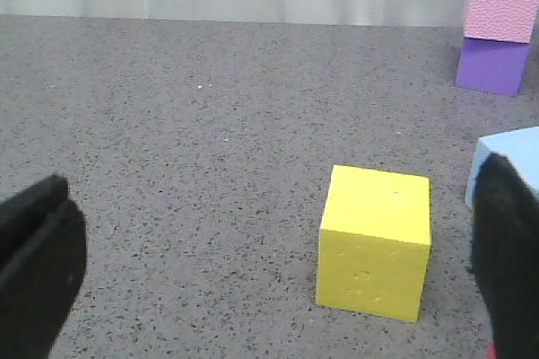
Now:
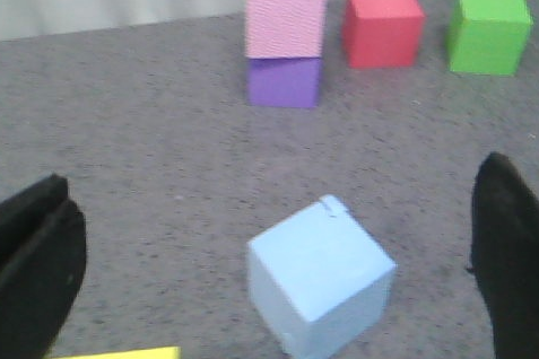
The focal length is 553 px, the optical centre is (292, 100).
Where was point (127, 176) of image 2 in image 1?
[355, 114]
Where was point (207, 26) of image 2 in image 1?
[415, 32]
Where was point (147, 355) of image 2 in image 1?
[408, 179]
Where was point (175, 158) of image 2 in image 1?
[393, 109]
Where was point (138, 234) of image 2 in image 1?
[367, 148]
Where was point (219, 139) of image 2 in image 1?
[430, 103]
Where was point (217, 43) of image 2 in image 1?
[424, 44]
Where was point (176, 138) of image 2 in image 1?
[394, 97]
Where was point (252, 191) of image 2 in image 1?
[462, 139]
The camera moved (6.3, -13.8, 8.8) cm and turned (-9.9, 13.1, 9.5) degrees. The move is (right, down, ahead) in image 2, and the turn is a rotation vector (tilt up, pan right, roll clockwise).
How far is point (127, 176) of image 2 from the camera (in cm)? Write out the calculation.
Match in image 1: (355, 114)
Lens distortion: small
With the camera's turn undone = (355, 114) rotated by (9.9, -13.1, -9.5) degrees = (222, 18)
Disparity in y = 18 - 176 = -158 px
Pixels from centre = 18 - 100 = -82 px
Depth = (focal length × move down - pixels from centre × move ahead) / disparity = (553 × (-13.8) - (-82) × 8.8) / (-158) = (-7631.4 - (-721.6)) / (-158) = -6909.8 / (-158) = 43.7 cm
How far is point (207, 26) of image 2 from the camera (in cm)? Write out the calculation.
Match in image 1: (415, 32)
Lens distortion: small
With the camera's turn undone = (415, 32) rotated by (9.9, -13.1, -9.5) degrees = (268, -75)
Disparity in y = -75 - 26 = -101 px
Pixels from centre = -75 - 100 = -175 px
Depth = (focal length × move down - pixels from centre × move ahead) / disparity = (553 × (-13.8) - (-175) × 8.8) / (-101) = (-7631.4 - (-1540)) / (-101) = -6091.4 / (-101) = 60.3 cm
